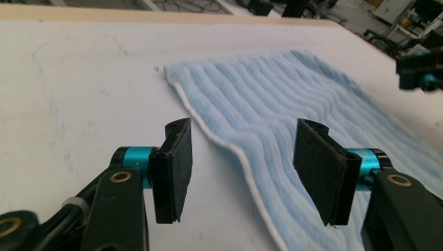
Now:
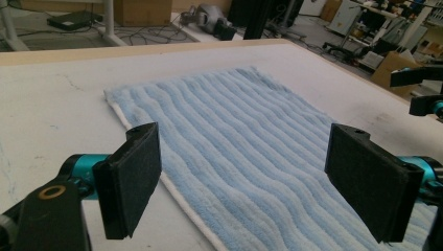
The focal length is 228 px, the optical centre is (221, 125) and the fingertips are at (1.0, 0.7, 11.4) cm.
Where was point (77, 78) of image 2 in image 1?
[125, 43]
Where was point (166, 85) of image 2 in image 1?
[225, 67]
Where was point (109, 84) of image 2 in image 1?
[157, 52]
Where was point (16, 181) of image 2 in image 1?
[70, 146]
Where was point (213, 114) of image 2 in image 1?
[277, 104]
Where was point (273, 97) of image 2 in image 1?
[331, 87]
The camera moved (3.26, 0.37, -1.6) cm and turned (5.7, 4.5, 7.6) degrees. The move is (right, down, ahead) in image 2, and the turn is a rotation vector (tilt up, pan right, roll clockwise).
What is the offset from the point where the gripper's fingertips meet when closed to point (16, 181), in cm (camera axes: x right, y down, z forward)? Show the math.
Match in image 1: (70, 146)
Lens distortion: small
Corrected for the turn = (70, 146) rotated by (-5.7, -4.5, -7.6) degrees = (46, 194)
Parallax in x = 46 − 16 = 30 px
Pixels from centre = 46 − 221 = -175 px
Depth = (focal length × move right − pixels from centre × move ahead) / parallax = (228 × 3.26 − (-175) × (-1.6)) / 30 = (743.28 − 280) / 30 = 463.28 / 30 = 15.4 cm
Right of the camera ≈ -14.1 cm
Down from the camera ≈ 3.8 cm
From the fingertips = (right, down, depth) − fingertips = (-14.1, 3.8, 15.4) − (1.0, 0.7, 11.4) = (-15.1, 3.1, 4.0) cm
Would the fingertips close on that exact spot? no
